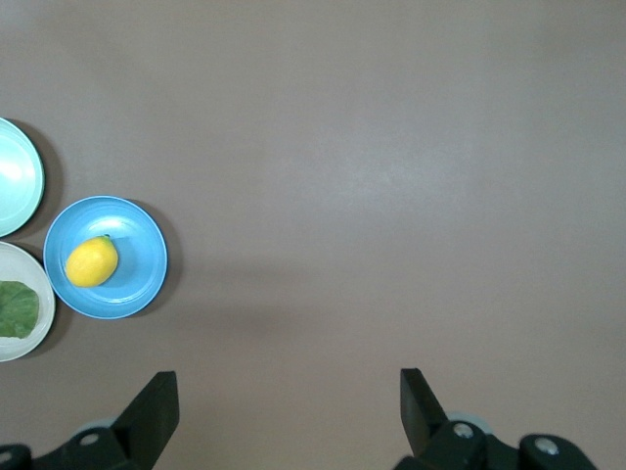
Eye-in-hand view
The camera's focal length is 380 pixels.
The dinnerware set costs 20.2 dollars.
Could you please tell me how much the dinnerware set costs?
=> 20.2 dollars
please estimate depth for the blue plate at column 139, row 290
(in cm) Answer in a sentence.
=> The blue plate at column 139, row 290 has a depth from the camera of 62.4 cm.
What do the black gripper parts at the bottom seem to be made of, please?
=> Probably plastic or metal
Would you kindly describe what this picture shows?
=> Some round plates sit at the left of a plain grey-brown surface, with a yellow lemon on a blue one and something green and leafy on a white one, while black gripper parts show along the bottom edge.
Quick sanity check: pixel column 179, row 46 more than 100 cm out from the camera?
=> Nope.
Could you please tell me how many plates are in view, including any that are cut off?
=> There are three plates in view.
